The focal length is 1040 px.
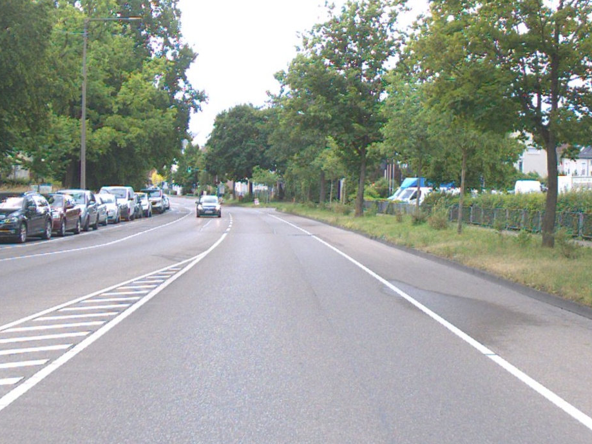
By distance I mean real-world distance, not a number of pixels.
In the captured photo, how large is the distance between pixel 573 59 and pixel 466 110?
287 centimetres

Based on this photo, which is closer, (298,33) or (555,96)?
(555,96)

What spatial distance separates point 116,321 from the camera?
41.7ft

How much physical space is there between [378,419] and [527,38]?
717 inches

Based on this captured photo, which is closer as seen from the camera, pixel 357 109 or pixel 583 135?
pixel 583 135

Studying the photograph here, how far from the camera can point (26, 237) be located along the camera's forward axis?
31.2m

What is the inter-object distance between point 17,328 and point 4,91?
32.1 meters

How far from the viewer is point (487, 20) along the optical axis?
77.5ft

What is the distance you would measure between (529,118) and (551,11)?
415 cm

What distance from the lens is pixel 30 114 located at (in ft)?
141

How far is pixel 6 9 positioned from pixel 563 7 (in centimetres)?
2501

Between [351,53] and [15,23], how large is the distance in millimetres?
20372

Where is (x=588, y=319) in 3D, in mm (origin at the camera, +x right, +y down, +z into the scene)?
(3797, 1202, 13526)

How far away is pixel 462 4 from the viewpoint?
69.9 ft

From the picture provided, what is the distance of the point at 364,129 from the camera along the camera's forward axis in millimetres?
54749

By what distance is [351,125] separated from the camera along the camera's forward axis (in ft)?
183

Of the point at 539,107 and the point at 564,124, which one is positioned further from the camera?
the point at 539,107

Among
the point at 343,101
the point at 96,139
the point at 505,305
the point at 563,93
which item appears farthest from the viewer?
the point at 96,139

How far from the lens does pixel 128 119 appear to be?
250ft

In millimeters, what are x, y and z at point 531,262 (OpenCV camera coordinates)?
(4558, 750, 20176)

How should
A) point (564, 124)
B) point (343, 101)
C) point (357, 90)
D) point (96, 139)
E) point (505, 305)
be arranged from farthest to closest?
1. point (96, 139)
2. point (343, 101)
3. point (357, 90)
4. point (564, 124)
5. point (505, 305)

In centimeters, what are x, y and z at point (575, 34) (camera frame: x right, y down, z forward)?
(677, -433, 2505)

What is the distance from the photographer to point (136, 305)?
573 inches
